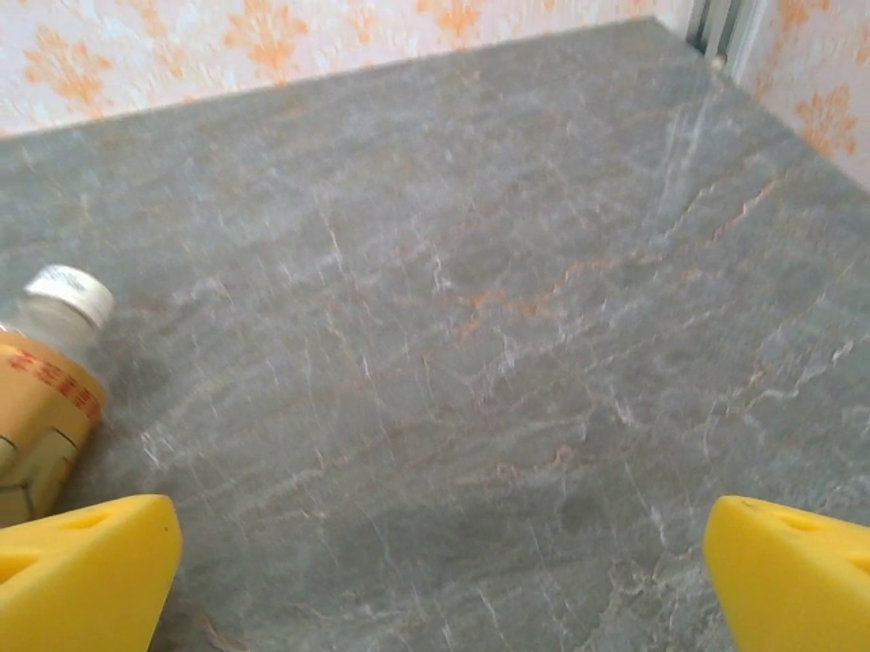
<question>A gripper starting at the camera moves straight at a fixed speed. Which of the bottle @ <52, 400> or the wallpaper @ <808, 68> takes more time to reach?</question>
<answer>The wallpaper</answer>
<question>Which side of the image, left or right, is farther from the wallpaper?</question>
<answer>Left</answer>
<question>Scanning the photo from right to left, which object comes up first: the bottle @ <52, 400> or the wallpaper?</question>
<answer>The wallpaper</answer>
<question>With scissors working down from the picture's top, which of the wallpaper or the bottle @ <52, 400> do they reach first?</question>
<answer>The wallpaper</answer>
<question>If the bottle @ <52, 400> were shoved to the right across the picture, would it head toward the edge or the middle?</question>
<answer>The middle</answer>
